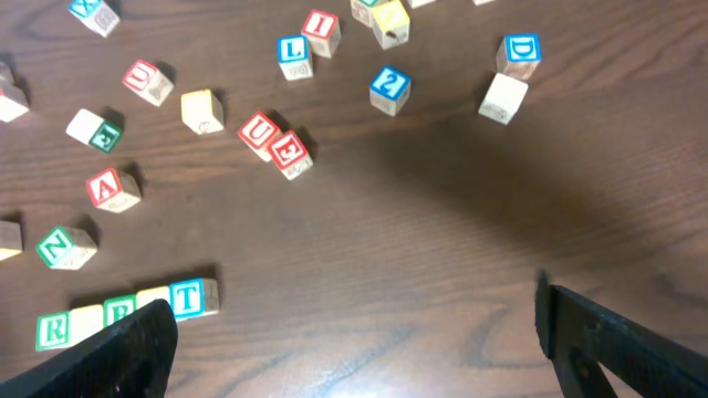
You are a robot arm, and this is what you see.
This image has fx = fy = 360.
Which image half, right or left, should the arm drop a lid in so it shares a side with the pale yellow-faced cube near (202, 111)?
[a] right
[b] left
[b]
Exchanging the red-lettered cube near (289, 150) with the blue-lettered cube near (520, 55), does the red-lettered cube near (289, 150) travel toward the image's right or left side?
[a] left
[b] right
[b]
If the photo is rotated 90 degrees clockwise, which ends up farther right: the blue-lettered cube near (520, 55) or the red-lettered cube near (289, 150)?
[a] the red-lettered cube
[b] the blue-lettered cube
[b]
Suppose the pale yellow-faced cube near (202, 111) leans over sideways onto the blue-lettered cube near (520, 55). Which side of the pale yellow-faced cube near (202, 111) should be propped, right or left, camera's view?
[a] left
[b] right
[b]
